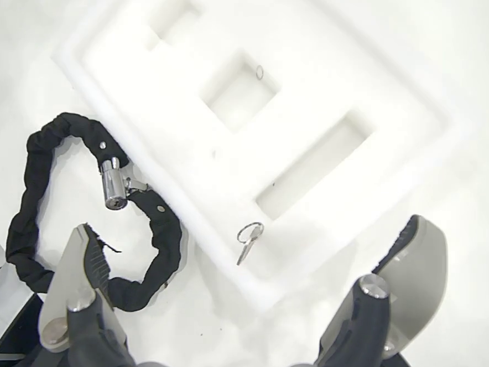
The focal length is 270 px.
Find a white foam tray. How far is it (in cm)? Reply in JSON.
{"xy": [253, 101], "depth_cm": 21.0}
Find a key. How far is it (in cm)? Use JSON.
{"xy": [258, 226], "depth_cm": 20.3}
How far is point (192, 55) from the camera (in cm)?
21.8
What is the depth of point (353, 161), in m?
0.19
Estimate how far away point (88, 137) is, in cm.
26.0
